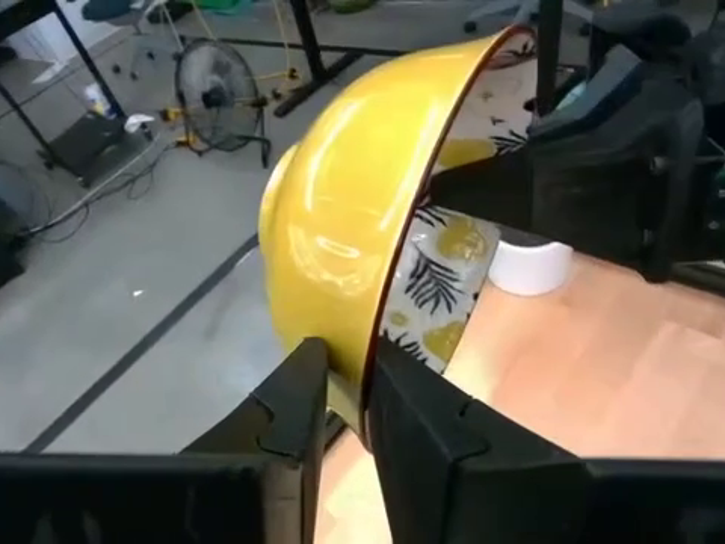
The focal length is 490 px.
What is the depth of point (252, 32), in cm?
415.5
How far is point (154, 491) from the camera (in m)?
0.034
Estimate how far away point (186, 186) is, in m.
2.592
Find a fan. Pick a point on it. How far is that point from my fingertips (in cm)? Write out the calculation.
Where the fingertips would meet: pixel (345, 362), depth ≈ 11.0 cm
Fan: pixel (224, 103), depth ≈ 268.1 cm
Ahead = object depth - fingertip depth = 268.1 - 11.0 = 257.1 cm
Right of the fingertips ≈ -42.7 cm
Down from the fingertips ≈ -97.4 cm
Total distance = sqrt(ahead^2 + right^2 + down^2) = sqrt(257.1^2 + (-42.7)^2 + (-97.4)^2) = 278.2 cm
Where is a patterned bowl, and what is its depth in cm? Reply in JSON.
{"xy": [378, 259], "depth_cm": 9.3}
